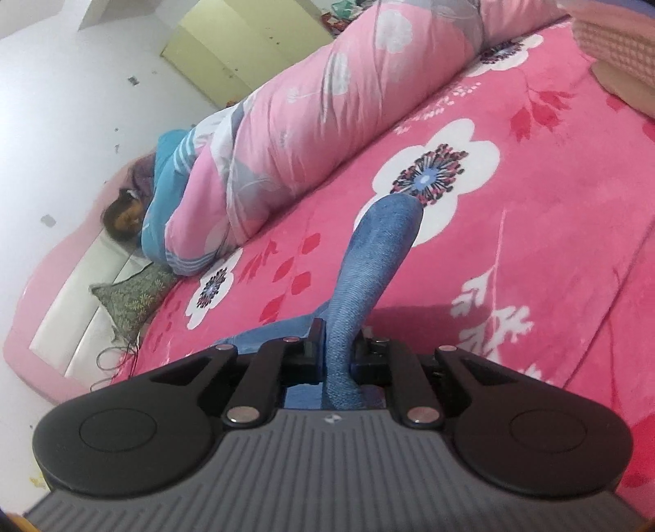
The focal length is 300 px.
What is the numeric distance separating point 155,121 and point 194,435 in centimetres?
216.5

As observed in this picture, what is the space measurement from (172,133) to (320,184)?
2.771 feet

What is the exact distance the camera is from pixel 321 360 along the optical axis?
0.10 metres

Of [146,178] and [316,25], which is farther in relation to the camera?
[316,25]

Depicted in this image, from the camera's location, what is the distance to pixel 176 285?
3.408 ft

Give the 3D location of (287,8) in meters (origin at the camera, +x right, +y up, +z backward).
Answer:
(-0.304, 1.620, -1.527)

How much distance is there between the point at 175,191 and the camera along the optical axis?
0.76 m

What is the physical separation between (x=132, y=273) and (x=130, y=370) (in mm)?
512

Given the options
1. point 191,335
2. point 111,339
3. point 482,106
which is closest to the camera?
point 482,106

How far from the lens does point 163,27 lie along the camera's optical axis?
188.3cm

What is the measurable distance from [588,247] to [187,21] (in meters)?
2.49

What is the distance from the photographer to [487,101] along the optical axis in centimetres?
42.8

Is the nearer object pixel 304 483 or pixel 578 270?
pixel 304 483

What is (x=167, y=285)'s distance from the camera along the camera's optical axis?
101.9 cm

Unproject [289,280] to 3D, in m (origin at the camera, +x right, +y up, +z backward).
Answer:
(-0.076, -0.045, -0.520)

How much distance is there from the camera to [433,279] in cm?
29.6

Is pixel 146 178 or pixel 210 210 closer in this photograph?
pixel 210 210

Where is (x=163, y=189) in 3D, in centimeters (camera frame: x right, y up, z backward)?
(-49.1, 18.8, -77.6)

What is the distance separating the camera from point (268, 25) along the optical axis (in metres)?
1.62

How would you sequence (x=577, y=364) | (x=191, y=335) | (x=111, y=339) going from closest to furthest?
(x=577, y=364)
(x=191, y=335)
(x=111, y=339)

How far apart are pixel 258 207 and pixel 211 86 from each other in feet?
6.20

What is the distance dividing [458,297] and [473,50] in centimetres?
58.0

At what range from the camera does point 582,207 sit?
21.2 cm
